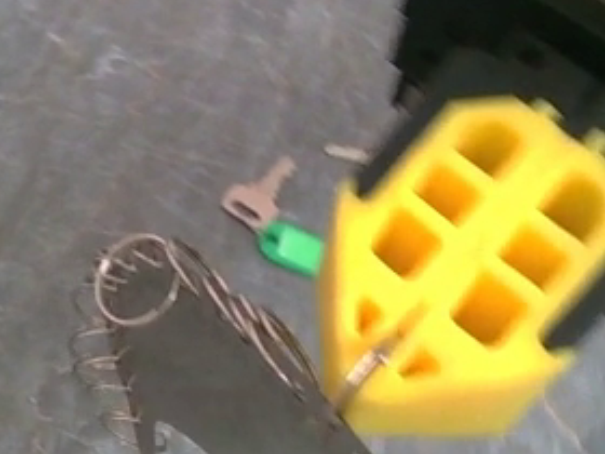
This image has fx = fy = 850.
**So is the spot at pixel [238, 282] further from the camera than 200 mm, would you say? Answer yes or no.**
yes

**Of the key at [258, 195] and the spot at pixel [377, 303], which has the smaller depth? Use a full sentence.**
Of the key at [258, 195] and the spot at pixel [377, 303], the camera is closer to the spot at pixel [377, 303].

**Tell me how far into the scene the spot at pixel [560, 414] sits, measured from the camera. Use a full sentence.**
The spot at pixel [560, 414] is at a depth of 388 mm.

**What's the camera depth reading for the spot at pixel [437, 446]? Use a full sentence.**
The z-distance from the camera to the spot at pixel [437, 446] is 353 mm.

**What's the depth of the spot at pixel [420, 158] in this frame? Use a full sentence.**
The spot at pixel [420, 158] has a depth from the camera of 159 mm.

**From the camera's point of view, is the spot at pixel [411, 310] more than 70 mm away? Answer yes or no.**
yes

